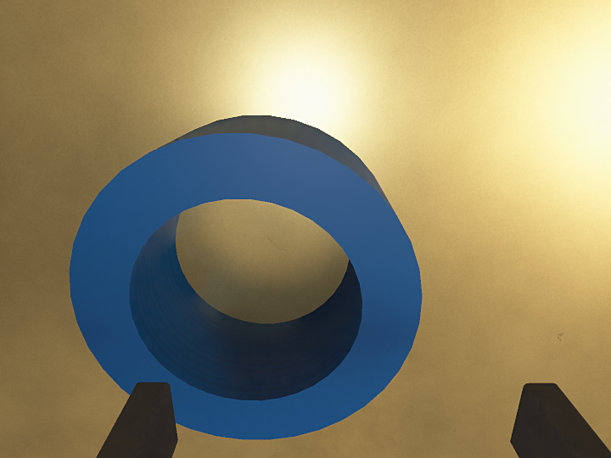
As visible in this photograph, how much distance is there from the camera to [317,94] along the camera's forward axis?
15.5cm

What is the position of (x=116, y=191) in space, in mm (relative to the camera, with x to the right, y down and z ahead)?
(-55, -11, 120)

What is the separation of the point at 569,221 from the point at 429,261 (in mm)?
59

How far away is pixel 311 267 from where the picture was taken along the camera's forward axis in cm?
18.1

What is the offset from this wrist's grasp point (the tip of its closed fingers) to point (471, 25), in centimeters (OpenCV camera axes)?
(4.9, -12.0, 4.0)

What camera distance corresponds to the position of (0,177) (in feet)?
0.55

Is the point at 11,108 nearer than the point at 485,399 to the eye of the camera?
Yes

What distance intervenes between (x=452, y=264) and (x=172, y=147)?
0.13m

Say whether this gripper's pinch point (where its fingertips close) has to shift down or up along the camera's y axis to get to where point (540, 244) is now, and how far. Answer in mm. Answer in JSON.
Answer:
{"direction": "up", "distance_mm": 41}

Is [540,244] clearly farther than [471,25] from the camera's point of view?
Yes

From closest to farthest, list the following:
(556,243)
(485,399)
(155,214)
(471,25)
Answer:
(155,214)
(471,25)
(556,243)
(485,399)

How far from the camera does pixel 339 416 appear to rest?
15.0 centimetres

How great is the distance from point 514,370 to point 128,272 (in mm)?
181

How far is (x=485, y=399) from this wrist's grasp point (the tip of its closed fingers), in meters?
0.14

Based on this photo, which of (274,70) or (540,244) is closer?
(274,70)

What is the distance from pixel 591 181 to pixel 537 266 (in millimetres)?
41

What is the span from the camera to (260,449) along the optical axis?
222mm

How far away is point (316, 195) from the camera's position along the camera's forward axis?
0.12 m

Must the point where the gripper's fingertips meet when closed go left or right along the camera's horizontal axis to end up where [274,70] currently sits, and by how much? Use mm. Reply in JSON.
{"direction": "left", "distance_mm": 22}

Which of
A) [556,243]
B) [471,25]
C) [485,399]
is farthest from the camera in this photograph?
[485,399]

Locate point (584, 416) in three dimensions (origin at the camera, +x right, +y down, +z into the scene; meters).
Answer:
(0.142, 0.096, 0.209)

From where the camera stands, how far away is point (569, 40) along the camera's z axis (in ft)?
0.48

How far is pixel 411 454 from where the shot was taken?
0.22 metres

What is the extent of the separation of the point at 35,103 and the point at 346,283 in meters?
0.14

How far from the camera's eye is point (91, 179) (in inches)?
6.63

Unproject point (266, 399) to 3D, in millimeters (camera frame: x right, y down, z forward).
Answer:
(-14, 61, 148)

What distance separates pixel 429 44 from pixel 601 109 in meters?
0.07
